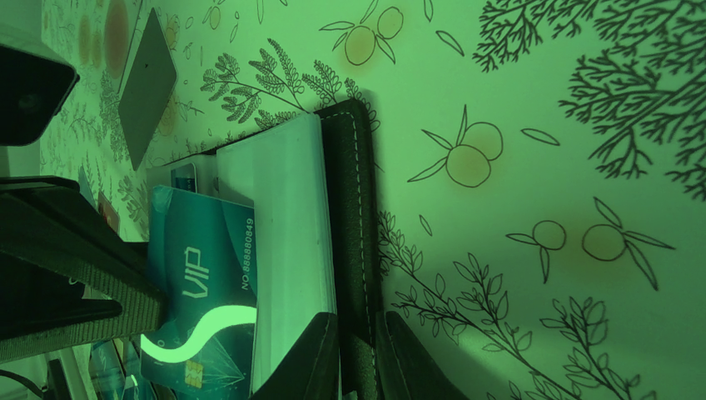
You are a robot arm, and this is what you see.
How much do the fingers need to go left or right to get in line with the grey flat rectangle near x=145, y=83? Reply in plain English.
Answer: Something like 13.0cm to the left.
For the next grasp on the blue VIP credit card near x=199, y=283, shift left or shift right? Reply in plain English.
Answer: Left, judging by the image.
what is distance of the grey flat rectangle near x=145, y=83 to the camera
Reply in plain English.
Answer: That's 21.0cm.
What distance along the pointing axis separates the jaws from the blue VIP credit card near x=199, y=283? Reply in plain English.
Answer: 3.9cm or so.
